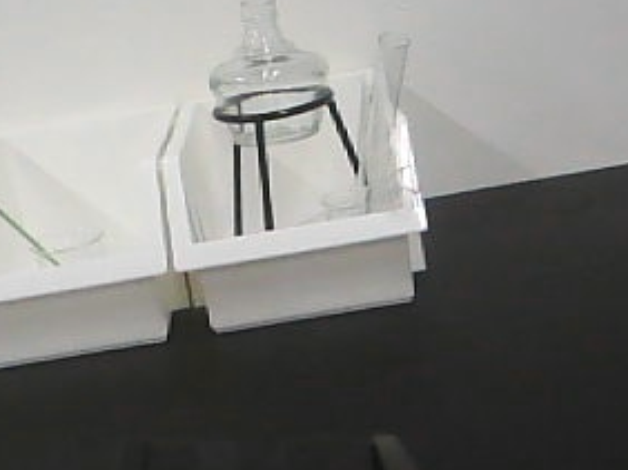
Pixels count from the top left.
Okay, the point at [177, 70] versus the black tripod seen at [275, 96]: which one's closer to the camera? It's the black tripod seen at [275, 96].
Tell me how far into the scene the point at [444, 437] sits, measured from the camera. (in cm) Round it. It's 52 cm away.
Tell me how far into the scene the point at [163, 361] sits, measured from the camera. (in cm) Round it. It's roughly 65 cm from the lens.
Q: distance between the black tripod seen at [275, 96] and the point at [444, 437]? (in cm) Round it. Roughly 26 cm in a straight line.
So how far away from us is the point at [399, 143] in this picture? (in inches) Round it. It's 26 in away.
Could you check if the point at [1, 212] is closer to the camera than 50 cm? No.
